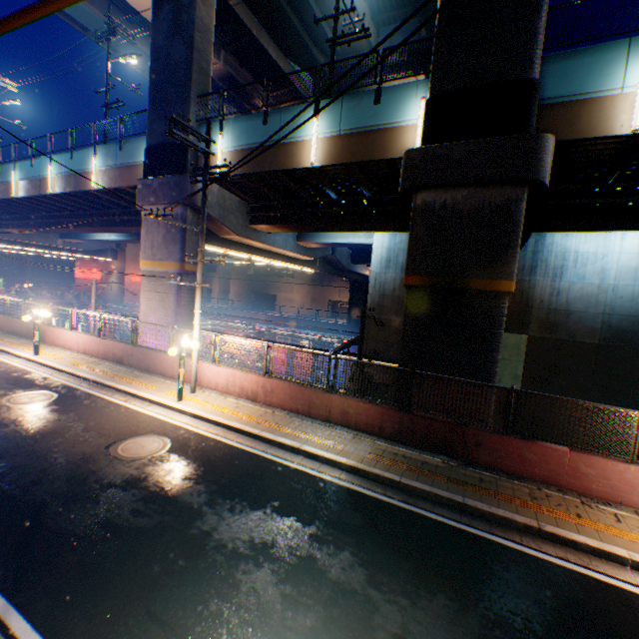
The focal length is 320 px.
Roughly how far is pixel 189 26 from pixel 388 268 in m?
15.8

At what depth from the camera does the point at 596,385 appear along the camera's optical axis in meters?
16.2

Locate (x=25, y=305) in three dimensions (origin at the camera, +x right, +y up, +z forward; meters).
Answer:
(-17.53, 0.86, 19.05)

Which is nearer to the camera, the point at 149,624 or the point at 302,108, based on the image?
the point at 149,624

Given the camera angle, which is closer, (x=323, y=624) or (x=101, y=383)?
(x=323, y=624)

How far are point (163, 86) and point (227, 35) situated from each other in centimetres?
1603

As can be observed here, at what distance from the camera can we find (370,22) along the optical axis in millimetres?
24797

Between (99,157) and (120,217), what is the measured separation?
18.1 ft

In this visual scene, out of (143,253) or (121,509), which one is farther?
(143,253)

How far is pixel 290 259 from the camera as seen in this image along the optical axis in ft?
84.5

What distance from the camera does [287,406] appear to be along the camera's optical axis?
36.7ft

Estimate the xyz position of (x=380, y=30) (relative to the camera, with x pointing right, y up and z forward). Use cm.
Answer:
(490, 2308, 2552)

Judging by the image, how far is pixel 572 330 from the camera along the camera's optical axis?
1656 centimetres

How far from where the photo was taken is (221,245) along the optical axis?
18844 mm

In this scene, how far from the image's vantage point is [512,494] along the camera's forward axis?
7387 mm

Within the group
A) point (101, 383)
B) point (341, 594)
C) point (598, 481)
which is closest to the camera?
point (341, 594)

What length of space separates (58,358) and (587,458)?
20392mm

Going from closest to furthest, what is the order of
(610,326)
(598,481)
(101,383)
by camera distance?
(598,481), (101,383), (610,326)

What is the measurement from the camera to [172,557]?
202 inches

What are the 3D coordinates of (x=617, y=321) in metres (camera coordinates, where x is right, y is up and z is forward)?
(14.71, -0.12, 15.77)

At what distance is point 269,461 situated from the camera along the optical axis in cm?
825

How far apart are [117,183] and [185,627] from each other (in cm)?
2128

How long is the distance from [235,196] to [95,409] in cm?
1222
